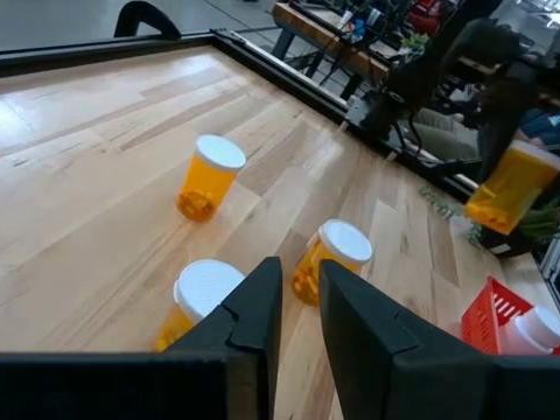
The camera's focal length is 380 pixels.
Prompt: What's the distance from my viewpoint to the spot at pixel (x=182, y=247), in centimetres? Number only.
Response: 31.2

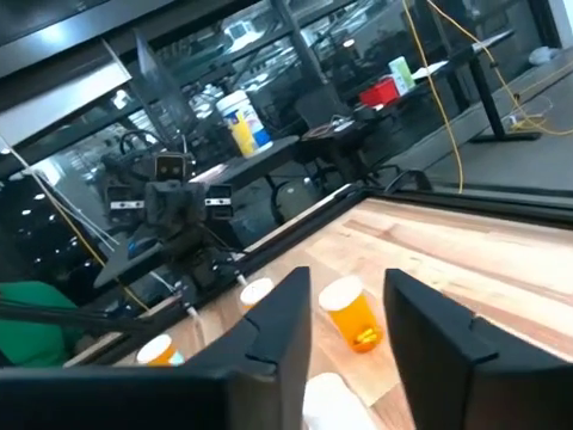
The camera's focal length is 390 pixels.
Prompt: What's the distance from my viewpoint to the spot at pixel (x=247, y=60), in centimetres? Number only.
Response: 369.4

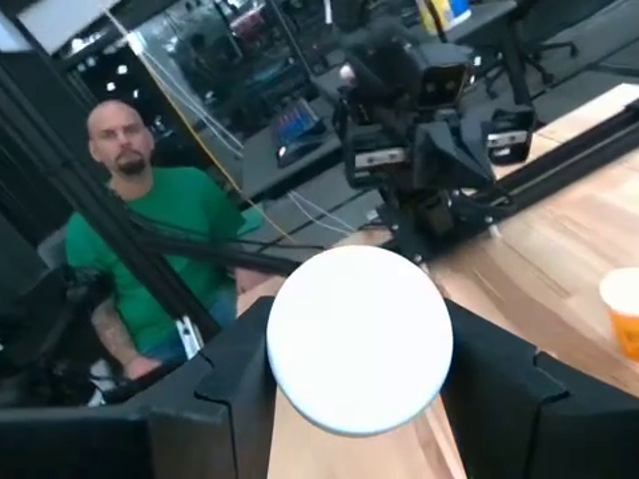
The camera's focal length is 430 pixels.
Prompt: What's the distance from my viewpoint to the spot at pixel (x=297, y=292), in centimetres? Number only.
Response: 8.6

